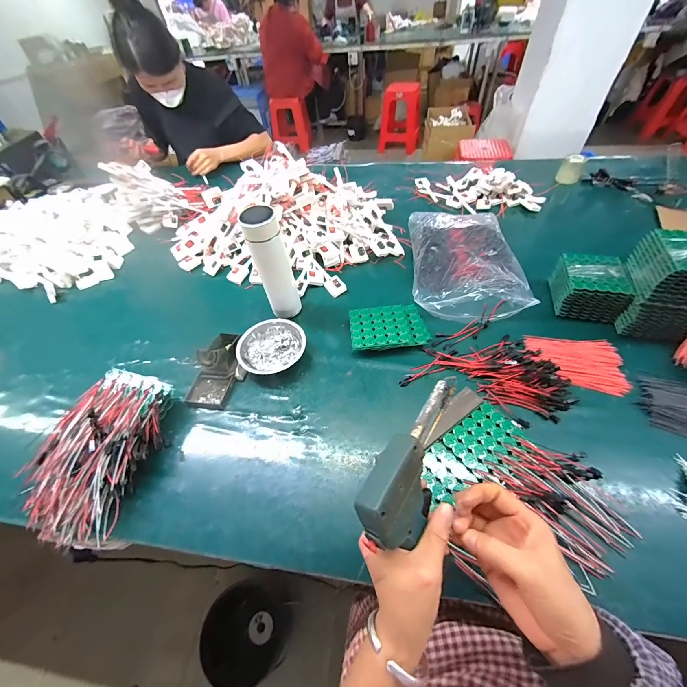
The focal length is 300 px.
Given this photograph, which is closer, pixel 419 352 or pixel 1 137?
pixel 419 352

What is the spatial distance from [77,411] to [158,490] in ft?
0.575

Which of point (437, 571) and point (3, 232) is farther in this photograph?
point (3, 232)

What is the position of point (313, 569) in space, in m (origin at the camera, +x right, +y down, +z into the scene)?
(-0.038, 0.289, 0.383)

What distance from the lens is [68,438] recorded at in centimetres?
43.4

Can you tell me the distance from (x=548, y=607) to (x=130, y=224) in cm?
125.1

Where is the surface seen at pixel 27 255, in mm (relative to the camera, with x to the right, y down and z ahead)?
(-803, -224, 760)

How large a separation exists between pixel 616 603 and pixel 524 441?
0.190 m

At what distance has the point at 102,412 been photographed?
450 millimetres

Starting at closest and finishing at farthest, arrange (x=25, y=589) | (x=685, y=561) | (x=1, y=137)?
(x=685, y=561) < (x=25, y=589) < (x=1, y=137)

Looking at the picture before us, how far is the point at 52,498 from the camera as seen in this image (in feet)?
1.316

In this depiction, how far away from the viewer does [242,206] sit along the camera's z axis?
74.3cm

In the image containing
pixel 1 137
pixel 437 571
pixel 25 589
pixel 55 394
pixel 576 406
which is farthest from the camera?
pixel 1 137

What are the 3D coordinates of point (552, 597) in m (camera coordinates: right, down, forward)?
(0.163, 0.198, 0.234)

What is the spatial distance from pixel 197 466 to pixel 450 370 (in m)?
0.456

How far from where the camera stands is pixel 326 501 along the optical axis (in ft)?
1.415

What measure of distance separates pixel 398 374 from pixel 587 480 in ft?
1.002

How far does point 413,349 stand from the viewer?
0.586 m

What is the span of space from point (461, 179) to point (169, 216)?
36.89 inches

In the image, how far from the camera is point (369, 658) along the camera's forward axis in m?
0.265

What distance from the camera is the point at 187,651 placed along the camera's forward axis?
0.874m

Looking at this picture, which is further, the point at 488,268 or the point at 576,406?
the point at 488,268

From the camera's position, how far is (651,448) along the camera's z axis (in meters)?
0.445
